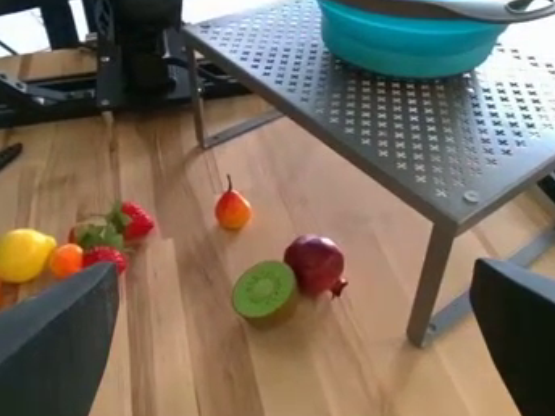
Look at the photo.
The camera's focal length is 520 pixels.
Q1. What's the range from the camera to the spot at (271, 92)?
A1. 40 centimeters

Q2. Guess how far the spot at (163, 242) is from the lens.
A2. 47 centimeters

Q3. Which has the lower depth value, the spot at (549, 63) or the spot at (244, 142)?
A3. the spot at (549, 63)

